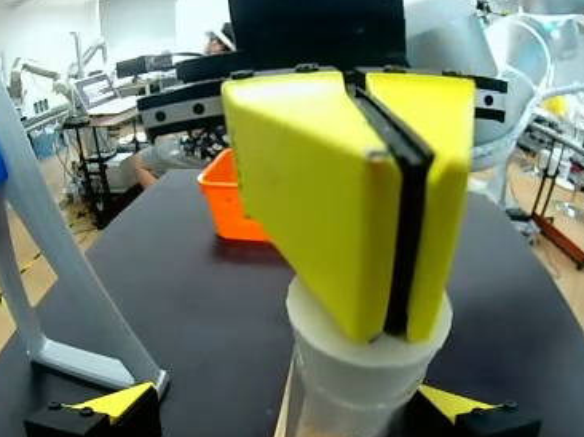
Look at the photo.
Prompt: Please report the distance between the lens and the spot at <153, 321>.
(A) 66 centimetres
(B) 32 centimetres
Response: (B)

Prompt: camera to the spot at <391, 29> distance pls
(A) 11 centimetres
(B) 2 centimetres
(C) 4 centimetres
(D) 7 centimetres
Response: (A)

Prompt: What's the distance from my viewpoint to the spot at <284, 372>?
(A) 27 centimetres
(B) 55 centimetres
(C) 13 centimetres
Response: (A)

